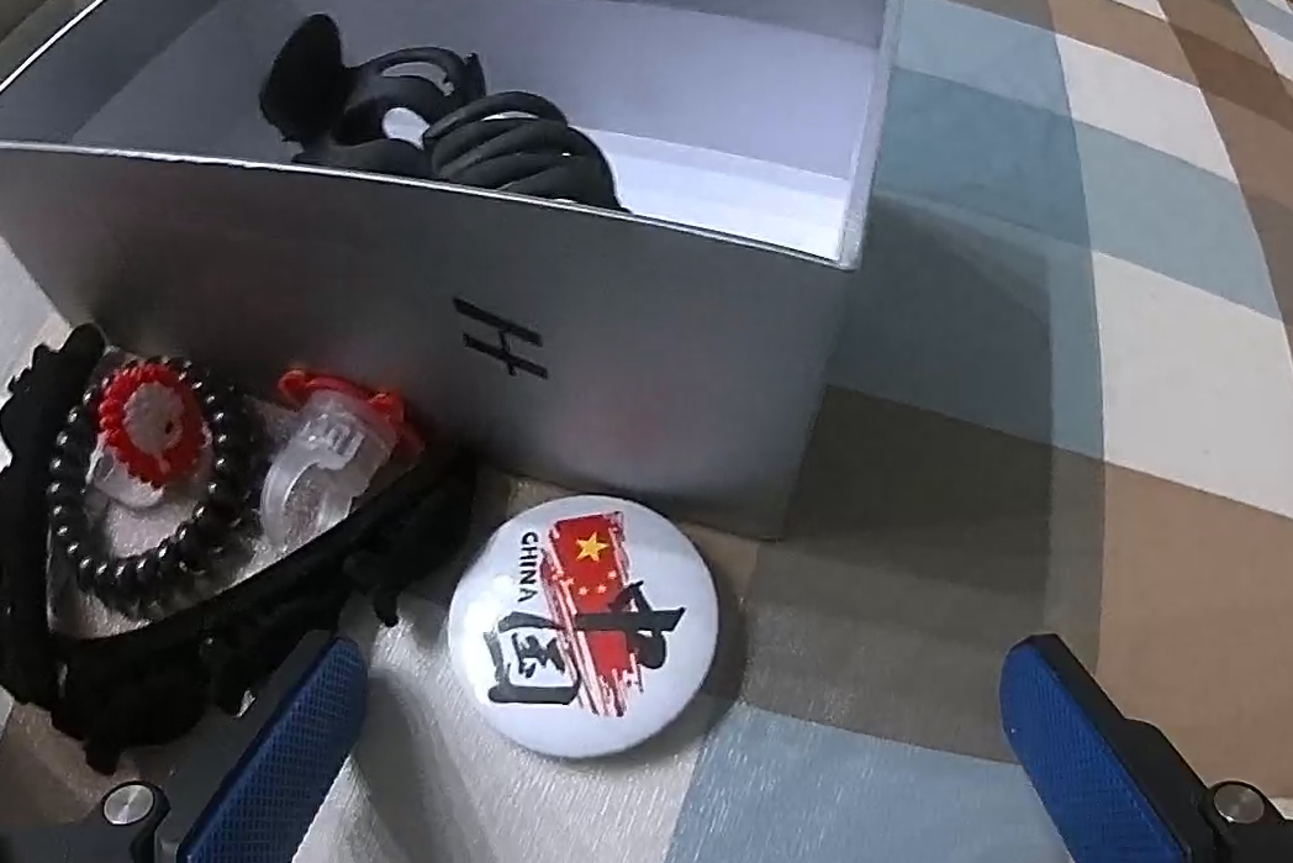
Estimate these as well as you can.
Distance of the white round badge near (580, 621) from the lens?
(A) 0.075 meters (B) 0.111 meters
B
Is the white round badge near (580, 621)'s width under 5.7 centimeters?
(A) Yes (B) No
A
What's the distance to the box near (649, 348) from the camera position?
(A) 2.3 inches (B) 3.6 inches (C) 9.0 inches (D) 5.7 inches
B
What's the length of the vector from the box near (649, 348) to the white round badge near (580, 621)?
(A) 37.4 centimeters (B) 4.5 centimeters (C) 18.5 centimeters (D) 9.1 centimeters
B
